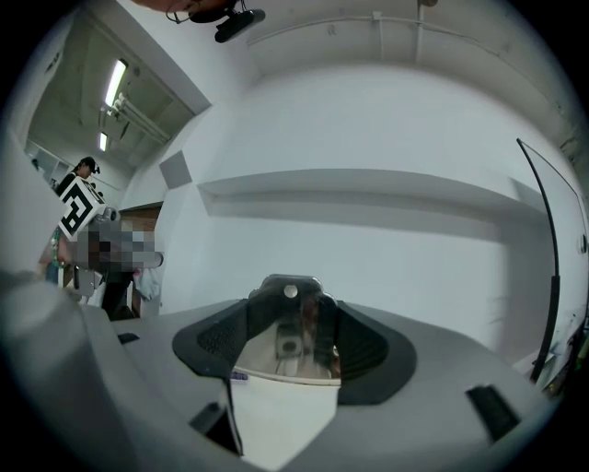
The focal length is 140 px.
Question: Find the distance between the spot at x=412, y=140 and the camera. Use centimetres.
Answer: Around 38.3 centimetres.

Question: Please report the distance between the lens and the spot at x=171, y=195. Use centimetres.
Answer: Around 75.2 centimetres.

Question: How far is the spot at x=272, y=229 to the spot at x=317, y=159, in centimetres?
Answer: Around 36.0 centimetres.

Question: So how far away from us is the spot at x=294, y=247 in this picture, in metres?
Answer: Around 0.588 metres.

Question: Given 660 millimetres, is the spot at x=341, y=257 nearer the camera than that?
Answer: Yes.

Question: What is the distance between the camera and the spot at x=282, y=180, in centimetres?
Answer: Around 58.0 centimetres.

